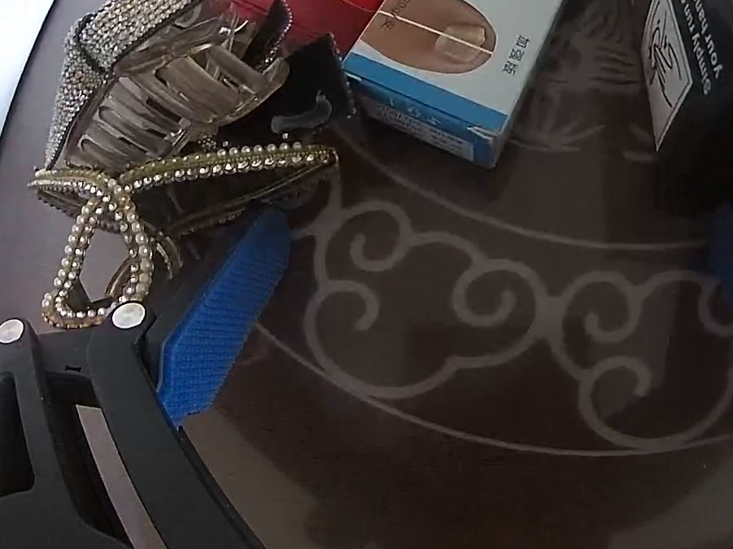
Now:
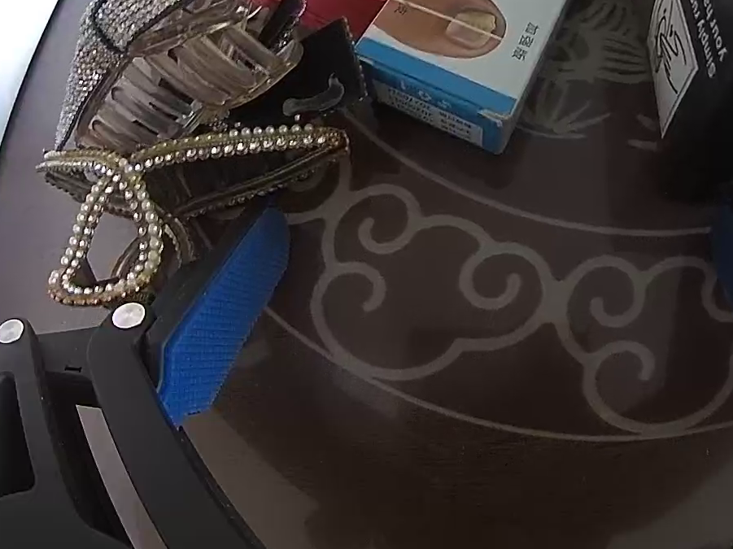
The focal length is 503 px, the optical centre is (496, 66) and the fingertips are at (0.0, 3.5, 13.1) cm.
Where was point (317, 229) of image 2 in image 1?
[309, 246]
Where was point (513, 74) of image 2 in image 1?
[504, 89]
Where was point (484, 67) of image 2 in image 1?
[474, 82]
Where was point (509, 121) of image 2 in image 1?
[500, 137]
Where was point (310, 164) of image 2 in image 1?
[300, 181]
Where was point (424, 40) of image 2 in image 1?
[412, 55]
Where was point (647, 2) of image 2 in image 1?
[641, 12]
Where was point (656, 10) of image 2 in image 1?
[649, 20]
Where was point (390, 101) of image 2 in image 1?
[380, 116]
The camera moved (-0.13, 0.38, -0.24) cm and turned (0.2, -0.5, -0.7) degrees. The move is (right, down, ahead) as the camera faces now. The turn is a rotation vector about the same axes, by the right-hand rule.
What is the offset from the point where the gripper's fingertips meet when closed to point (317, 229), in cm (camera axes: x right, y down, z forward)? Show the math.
In image 1: (309, 246)
Lens distortion: too large to triangulate
Depth ≈ 11.4 cm
Right of the camera ≈ -4.4 cm
Down from the camera ≈ 4.0 cm
Offset = (right, down, depth) - fingertips = (-4.4, 4.0, 11.4) - (0.0, 3.5, 13.1) = (-4.4, 0.5, -1.7) cm
If I closed now, would that point be between the fingertips? maybe
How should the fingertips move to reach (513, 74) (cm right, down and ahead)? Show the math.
In image 1: (504, 89)
Lens distortion: small
With the camera's turn undone = (504, 89) rotated by (-0.2, 0.5, 0.7) degrees = (508, 91)
Shift in y = 91 - 74 = 17 px
Pixels from centre = 91 - 66 = 25 px
Depth = (focal length · move down - pixels from centre · move ahead) / shift = (503 · 0.38 - 25 · (-0.24)) / 17 = (191.14 - (-6)) / 17 = 197.14 / 17 = 11.6 cm
Right of the camera = (x - centre x) · depth / focal length = (513 - 496) · 11.6 / 503 = 0.4 cm
Down from the camera = (y - centre y) · depth / focal length = (74 - 66) · 11.6 / 503 = 0.2 cm
Offset = (right, down, depth) - fingertips = (0.4, 0.2, 11.6) - (0.0, 3.5, 13.1) = (0.4, -3.3, -1.5) cm
If I closed now, would that point be between the fingertips? no
